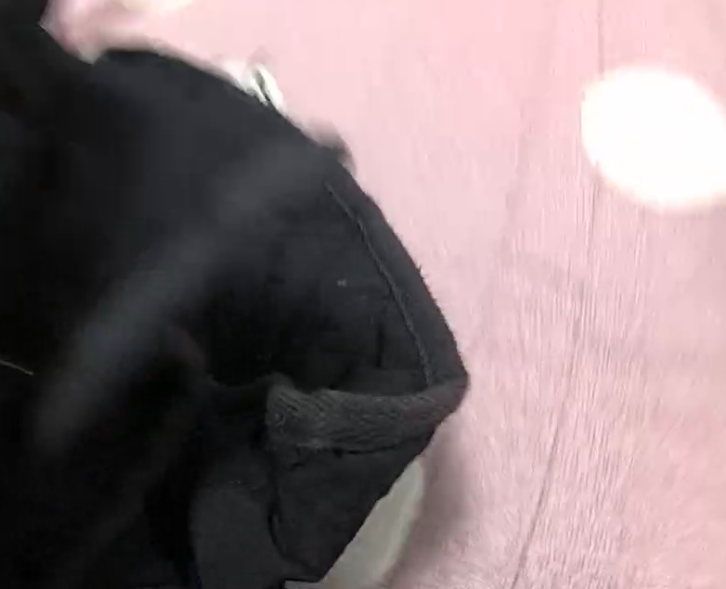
lens-to-point x=246, y=550 distance (m) ... 0.091
point x=499, y=419 depth from viewpoint (m) ... 0.161
distance camera to point x=631, y=384 (m) ... 0.157
